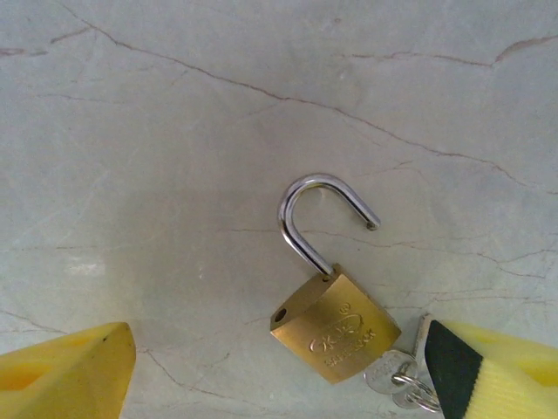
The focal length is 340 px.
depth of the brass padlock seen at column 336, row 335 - 9cm
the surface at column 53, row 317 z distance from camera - 10cm
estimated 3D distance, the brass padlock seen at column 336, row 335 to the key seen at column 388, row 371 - 3cm
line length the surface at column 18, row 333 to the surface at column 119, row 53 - 9cm
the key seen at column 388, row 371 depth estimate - 10cm
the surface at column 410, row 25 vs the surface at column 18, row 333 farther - The surface at column 18, row 333
